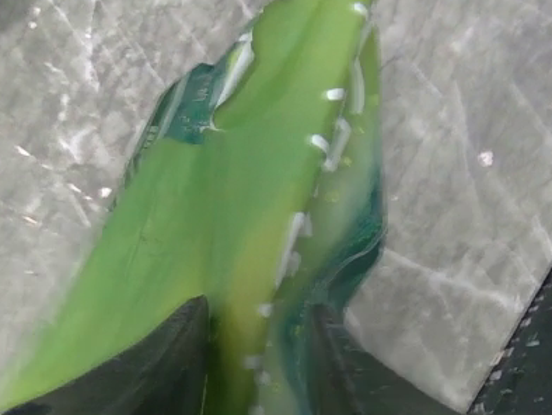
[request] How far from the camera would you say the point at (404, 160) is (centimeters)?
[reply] 35.6
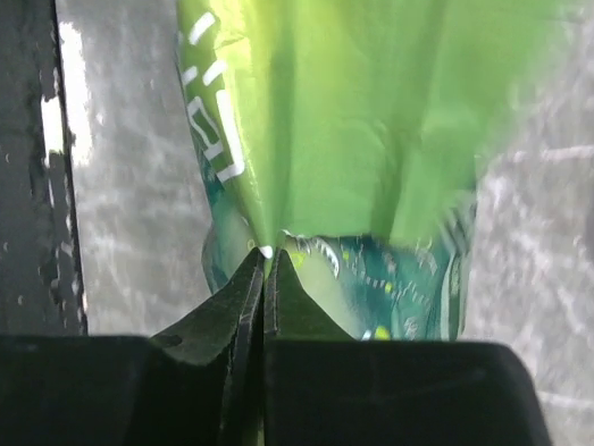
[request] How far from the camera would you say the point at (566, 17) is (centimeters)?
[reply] 34.4
